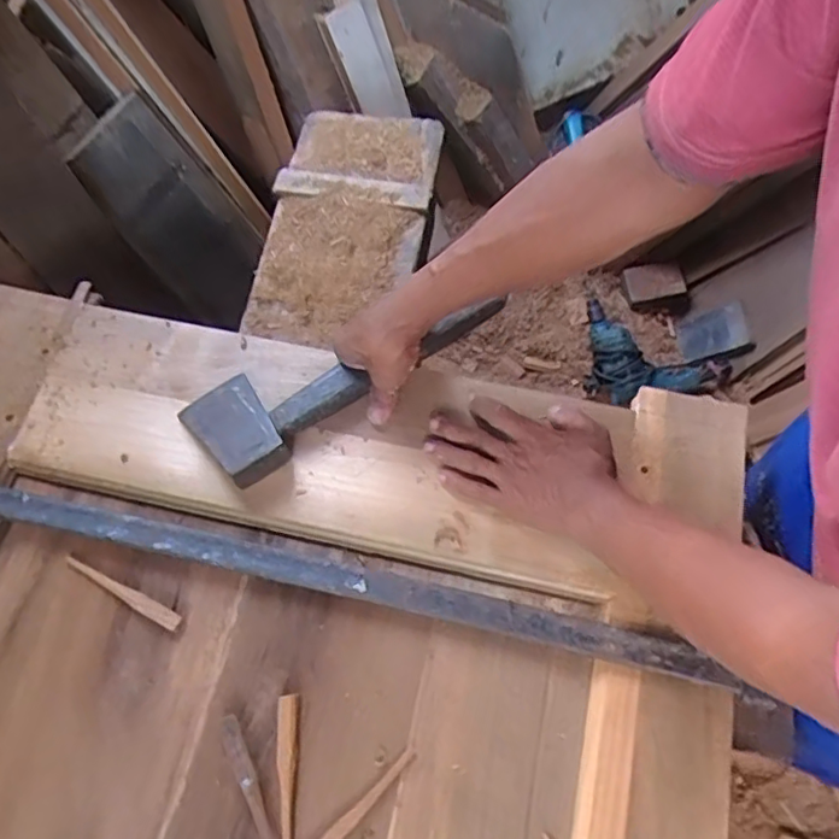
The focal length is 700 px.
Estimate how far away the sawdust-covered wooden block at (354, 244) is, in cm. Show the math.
Endpoints: (374, 116), (318, 348)
Real span ≈ 29.6 cm
Span in pixels = √((374 - 318)² + (348 - 116)²) = 239 px
Distance from the camera = focal length × real span / span in pixels = 700 × 29.6 / 239 = 86.7 cm
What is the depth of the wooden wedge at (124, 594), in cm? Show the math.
Endpoints: (66, 558), (179, 626)
Real span ≈ 11.8 cm
Span in pixels = √((179 - 66)² + (626 - 558)²) = 132 px
Distance from the camera = focal length × real span / span in pixels = 700 × 11.8 / 132 = 62.6 cm
